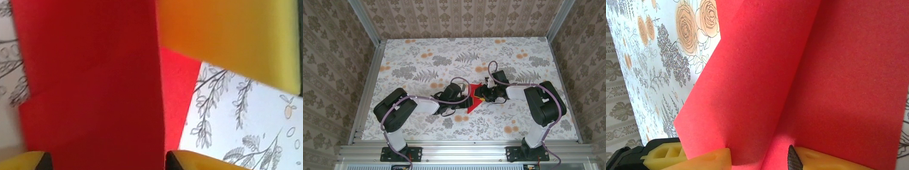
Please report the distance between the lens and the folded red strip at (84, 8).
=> 10.5 cm
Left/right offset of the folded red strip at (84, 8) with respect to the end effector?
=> 0.8 cm to the left
